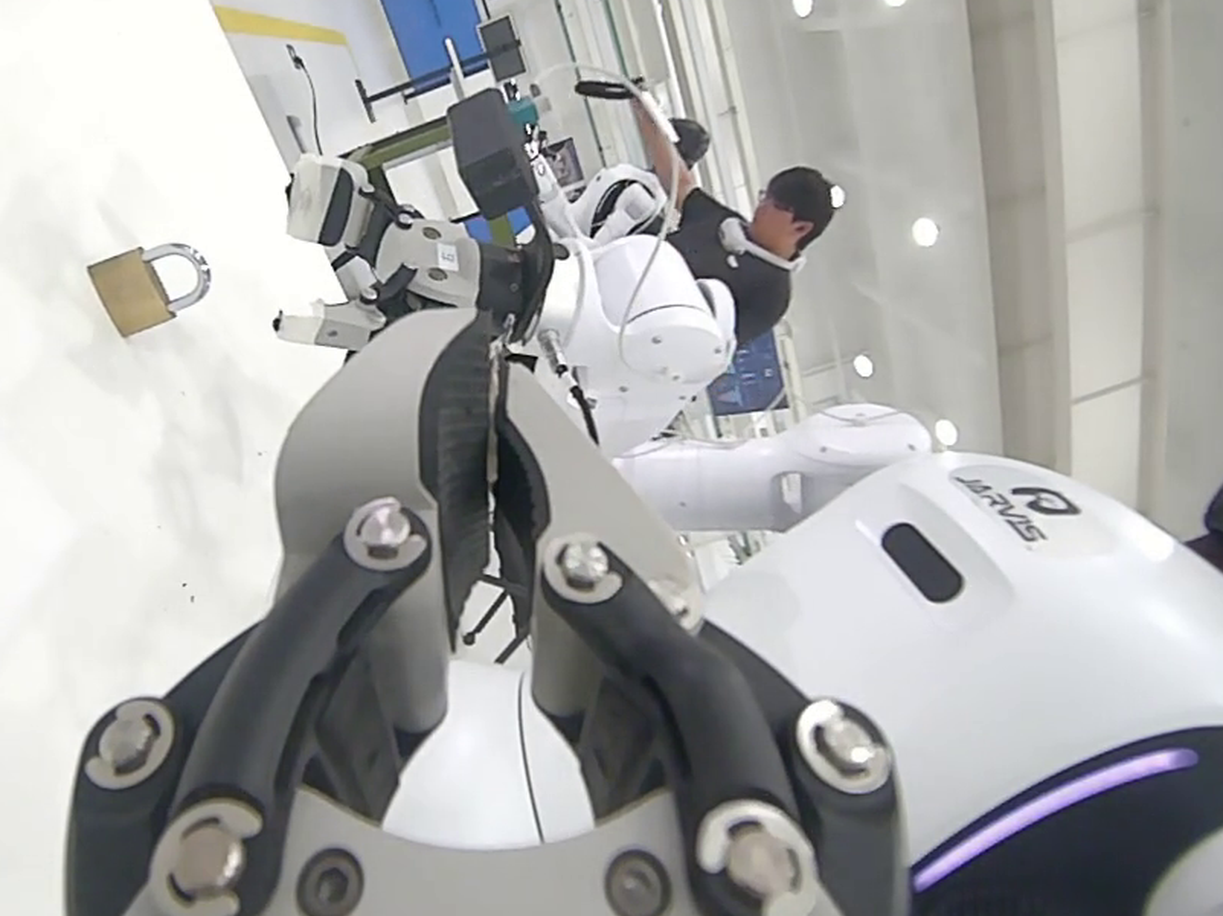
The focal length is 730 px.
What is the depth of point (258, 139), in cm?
75.7
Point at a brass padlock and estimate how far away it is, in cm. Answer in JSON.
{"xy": [125, 281], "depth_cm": 40.8}
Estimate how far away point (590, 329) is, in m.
0.436
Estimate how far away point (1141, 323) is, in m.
3.472
